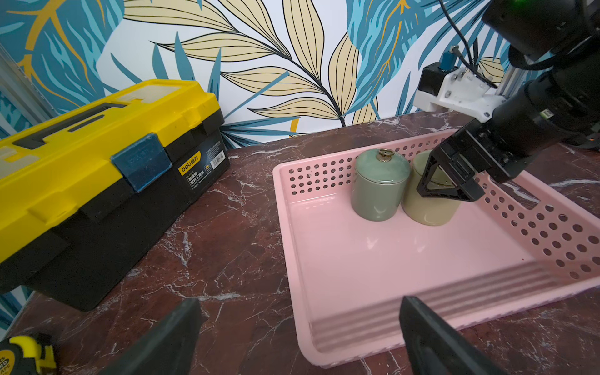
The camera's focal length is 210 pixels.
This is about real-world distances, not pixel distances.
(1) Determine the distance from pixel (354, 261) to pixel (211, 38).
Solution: 0.491 m
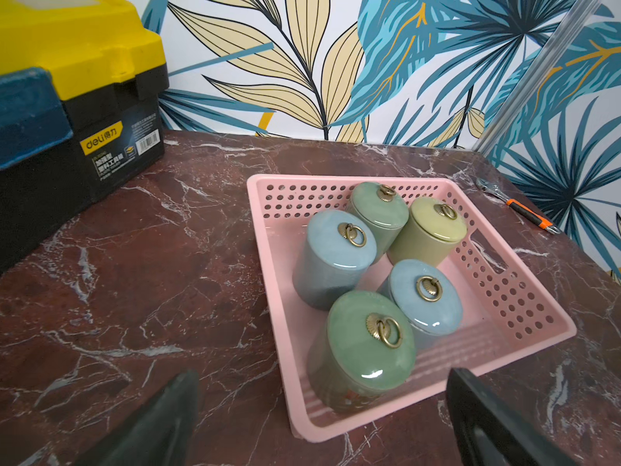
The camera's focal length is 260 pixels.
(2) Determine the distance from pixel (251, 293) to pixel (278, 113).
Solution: 0.375 m
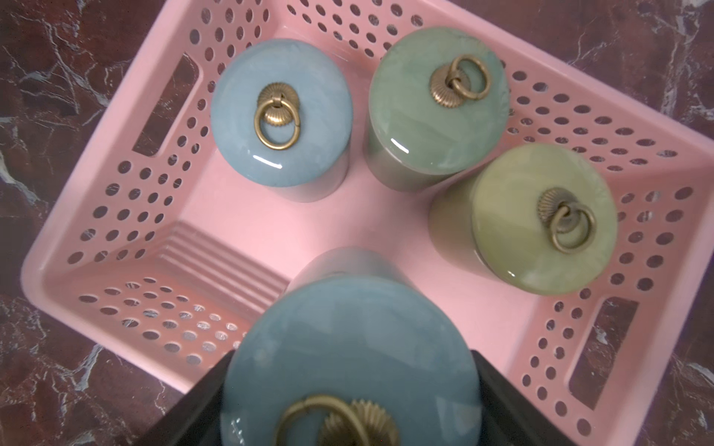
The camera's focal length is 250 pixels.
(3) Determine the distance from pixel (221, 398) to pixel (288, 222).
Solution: 0.156 m
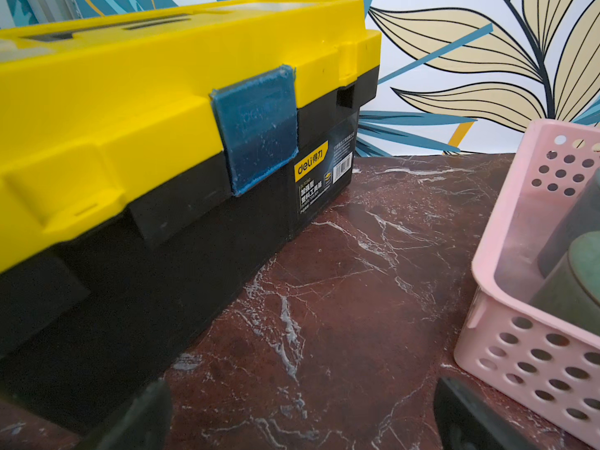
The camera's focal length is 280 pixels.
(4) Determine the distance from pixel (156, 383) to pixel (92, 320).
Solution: 0.070 m
